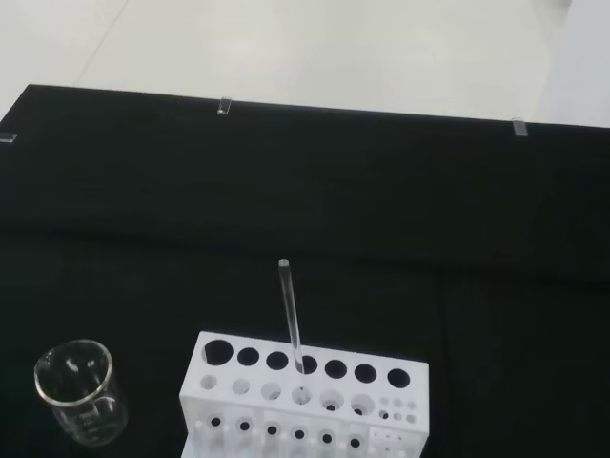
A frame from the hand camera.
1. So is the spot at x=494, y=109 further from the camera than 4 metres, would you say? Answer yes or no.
no
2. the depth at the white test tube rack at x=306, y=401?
0.552 metres
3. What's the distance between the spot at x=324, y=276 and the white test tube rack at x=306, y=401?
0.217 metres
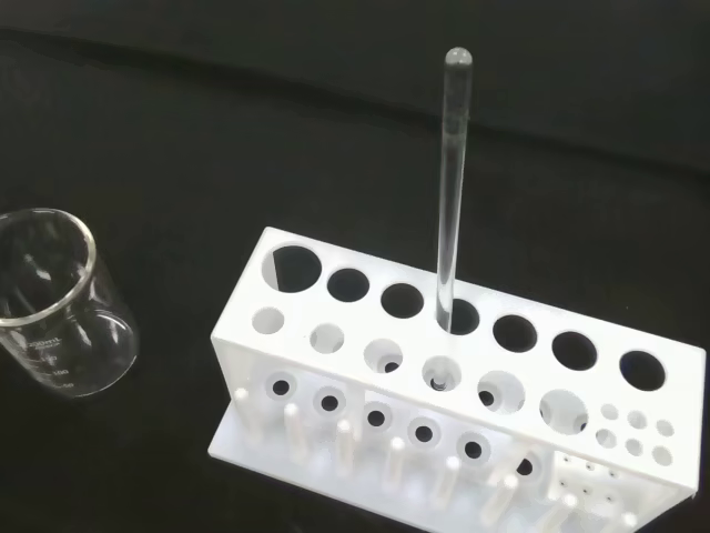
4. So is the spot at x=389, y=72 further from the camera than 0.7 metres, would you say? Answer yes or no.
no
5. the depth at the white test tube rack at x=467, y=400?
0.308 metres
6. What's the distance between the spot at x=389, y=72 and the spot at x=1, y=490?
0.397 metres
